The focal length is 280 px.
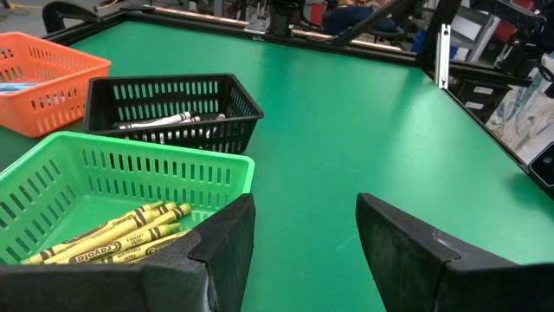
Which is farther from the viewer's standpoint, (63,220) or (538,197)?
(538,197)

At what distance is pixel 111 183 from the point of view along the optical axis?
0.23 meters

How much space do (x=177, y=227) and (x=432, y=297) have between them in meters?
0.20

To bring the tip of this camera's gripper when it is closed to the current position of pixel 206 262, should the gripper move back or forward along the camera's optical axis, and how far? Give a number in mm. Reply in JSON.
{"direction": "back", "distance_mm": 50}

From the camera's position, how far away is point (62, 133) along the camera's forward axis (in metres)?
0.21

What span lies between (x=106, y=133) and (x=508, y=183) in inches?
17.85

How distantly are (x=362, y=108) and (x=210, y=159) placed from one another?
0.32 meters

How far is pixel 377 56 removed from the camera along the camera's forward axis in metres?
0.70

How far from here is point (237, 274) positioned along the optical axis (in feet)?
0.27

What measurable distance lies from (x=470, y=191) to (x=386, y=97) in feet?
0.81

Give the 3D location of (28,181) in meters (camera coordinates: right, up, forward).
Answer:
(-0.166, -0.015, 0.184)

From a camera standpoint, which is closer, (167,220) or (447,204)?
(167,220)

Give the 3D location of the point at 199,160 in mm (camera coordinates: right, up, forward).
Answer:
(-63, -2, 220)

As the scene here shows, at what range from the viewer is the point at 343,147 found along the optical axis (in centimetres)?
36.0

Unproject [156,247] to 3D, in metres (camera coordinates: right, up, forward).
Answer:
(-0.090, -0.065, 0.204)

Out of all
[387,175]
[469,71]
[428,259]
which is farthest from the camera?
[469,71]

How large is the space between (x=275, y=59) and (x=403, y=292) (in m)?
0.58

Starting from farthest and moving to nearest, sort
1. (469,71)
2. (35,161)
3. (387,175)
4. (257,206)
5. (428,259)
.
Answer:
(469,71) → (387,175) → (257,206) → (35,161) → (428,259)

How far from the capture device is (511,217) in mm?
302

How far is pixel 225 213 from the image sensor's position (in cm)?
8.7

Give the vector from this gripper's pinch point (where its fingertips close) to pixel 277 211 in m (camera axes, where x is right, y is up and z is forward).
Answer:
(-0.012, -0.030, 0.149)

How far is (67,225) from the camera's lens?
0.695ft

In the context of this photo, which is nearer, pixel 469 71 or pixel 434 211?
pixel 434 211

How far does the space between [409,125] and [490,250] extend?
0.756 feet

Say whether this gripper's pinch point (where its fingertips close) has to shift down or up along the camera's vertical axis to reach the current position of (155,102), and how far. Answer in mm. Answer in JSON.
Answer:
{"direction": "up", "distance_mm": 84}

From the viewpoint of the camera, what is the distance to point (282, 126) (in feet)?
1.24

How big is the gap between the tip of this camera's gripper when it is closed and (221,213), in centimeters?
3.6
